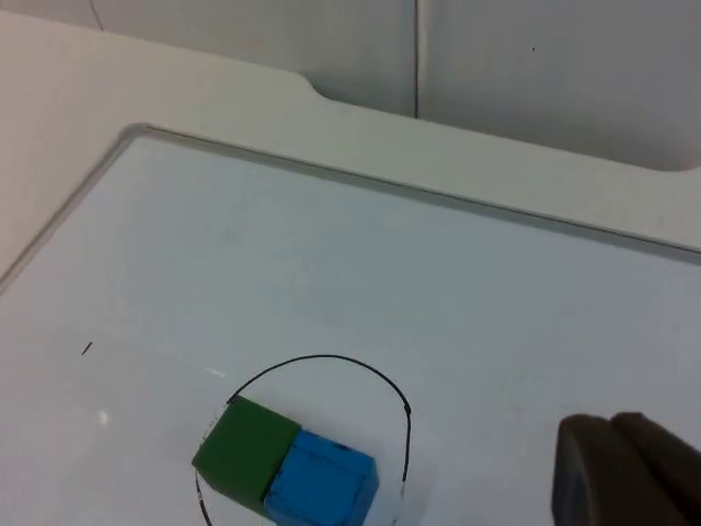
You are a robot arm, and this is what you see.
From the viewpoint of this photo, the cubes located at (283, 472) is 39.2 cm away.
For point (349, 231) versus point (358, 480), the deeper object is point (349, 231).
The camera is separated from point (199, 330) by 51.9 cm.
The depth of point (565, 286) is 51.1 cm.
